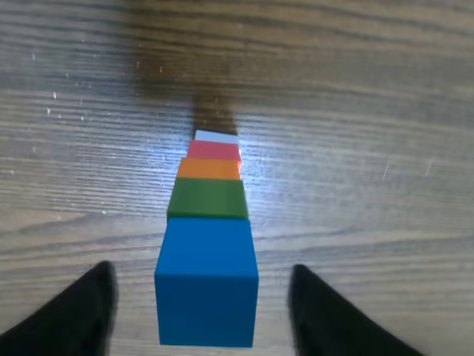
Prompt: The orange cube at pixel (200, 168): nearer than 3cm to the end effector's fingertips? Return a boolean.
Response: false

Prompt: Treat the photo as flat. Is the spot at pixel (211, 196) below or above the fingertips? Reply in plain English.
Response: The spot at pixel (211, 196) appears above the fingertips in the photo.

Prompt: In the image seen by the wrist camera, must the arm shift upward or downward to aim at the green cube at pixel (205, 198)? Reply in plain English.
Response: In the wrist camera frame, the gripper points at the green cube at pixel (205, 198) by going up.

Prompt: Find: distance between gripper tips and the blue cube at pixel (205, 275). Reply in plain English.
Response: The gap from the gripper tips to the blue cube at pixel (205, 275) is around 2.4cm.

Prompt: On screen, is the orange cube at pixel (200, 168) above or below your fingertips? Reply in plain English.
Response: In the image, the orange cube at pixel (200, 168) is above the fingertips.

